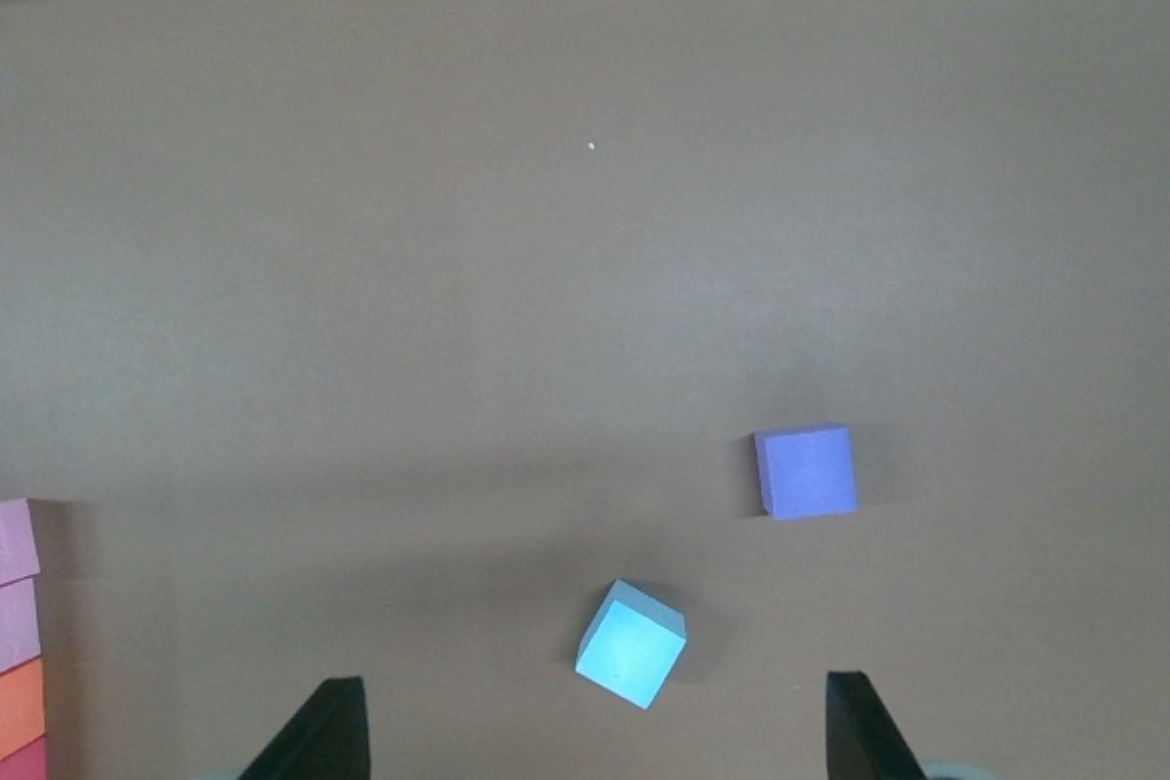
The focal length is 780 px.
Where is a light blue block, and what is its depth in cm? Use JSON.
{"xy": [633, 643], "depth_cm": 55.7}
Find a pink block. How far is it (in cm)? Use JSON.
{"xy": [21, 563], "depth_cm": 60.1}
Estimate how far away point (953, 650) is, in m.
0.617
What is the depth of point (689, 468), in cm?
61.0
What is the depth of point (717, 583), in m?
0.614
